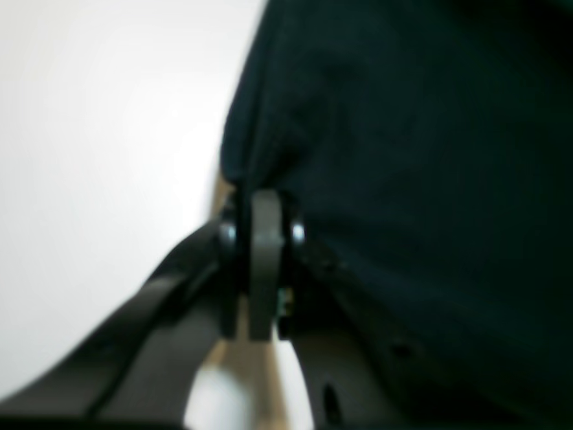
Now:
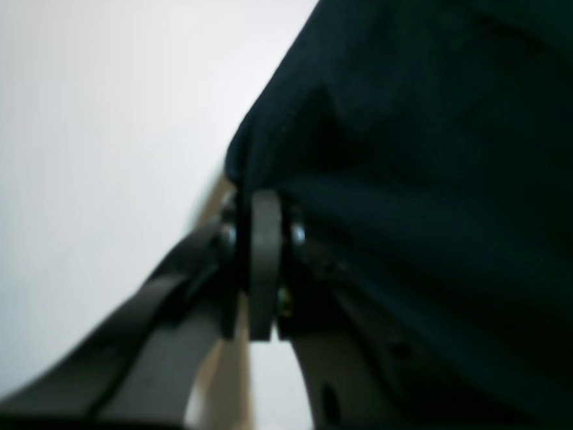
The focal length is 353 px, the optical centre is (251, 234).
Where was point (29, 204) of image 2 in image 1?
out of view
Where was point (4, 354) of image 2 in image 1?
out of view
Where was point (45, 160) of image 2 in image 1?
out of view
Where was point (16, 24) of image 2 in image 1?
out of view
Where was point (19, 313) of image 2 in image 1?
out of view
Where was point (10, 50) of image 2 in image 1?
out of view
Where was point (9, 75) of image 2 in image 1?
out of view
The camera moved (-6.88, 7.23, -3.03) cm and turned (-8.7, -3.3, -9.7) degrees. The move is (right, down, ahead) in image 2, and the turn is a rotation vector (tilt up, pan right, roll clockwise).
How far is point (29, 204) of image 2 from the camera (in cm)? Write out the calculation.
Same point in image 1: out of view, so can't triangulate
Depth: about 14.6 cm
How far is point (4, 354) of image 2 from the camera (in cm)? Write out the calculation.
Same point in image 1: out of view, so can't triangulate
Depth: about 14.3 cm
